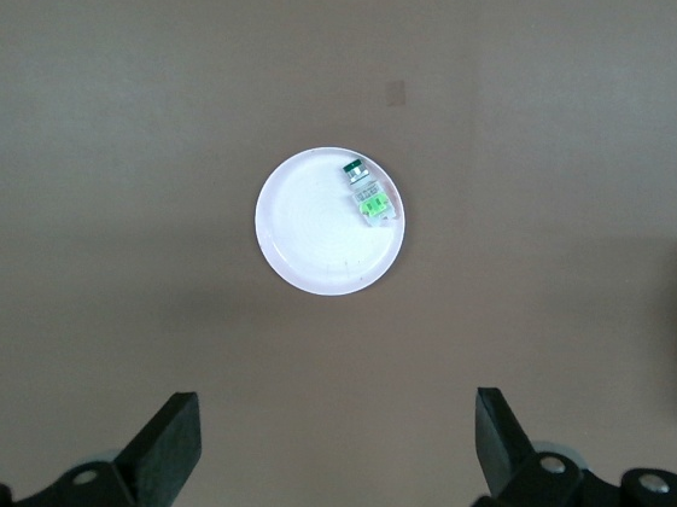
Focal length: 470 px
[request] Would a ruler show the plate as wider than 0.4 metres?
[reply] No.
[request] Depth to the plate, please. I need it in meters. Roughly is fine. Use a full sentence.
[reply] The picture puts the plate at a depth of 0.60 metres.
